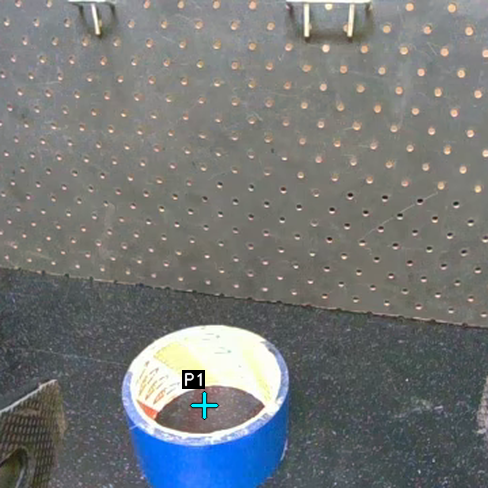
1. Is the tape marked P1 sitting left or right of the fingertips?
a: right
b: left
b
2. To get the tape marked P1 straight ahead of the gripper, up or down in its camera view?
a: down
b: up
a
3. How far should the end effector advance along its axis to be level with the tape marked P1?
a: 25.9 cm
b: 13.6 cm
b
